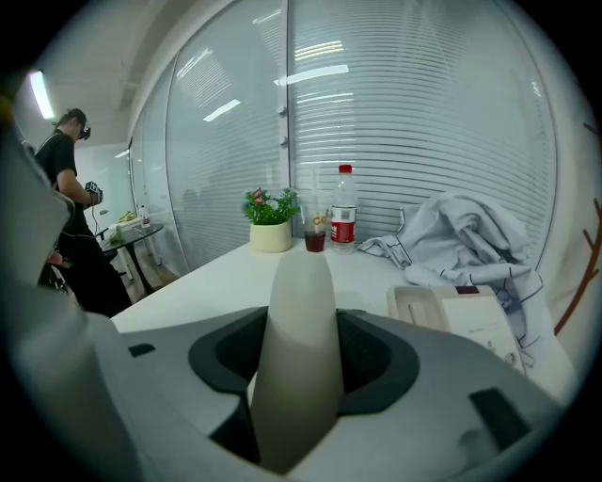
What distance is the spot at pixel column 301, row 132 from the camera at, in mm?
I'd say 391 mm.
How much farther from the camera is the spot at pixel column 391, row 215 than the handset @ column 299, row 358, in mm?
Around 286 mm deeper.
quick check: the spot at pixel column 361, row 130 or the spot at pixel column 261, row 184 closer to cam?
Pretty sure it's the spot at pixel column 361, row 130.
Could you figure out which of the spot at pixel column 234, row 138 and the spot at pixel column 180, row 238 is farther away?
Farther: the spot at pixel column 180, row 238
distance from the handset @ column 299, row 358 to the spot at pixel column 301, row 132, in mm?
It comes to 523 mm.
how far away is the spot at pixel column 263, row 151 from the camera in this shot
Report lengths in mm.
That's 455 mm.
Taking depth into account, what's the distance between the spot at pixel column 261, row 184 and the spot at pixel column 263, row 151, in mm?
They're about 125 mm apart.
